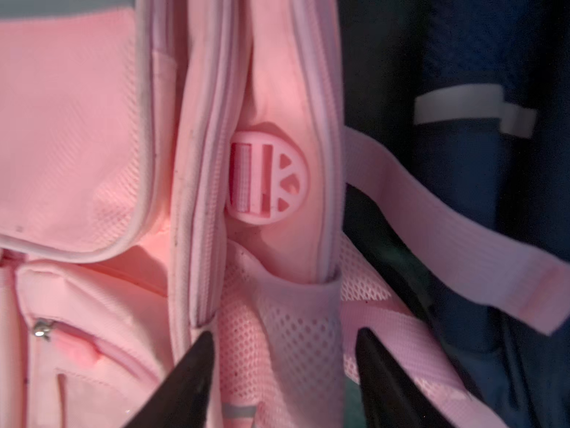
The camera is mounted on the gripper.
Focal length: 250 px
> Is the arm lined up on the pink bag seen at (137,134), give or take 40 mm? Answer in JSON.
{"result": false}
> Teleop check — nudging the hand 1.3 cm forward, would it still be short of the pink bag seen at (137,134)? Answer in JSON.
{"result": true}
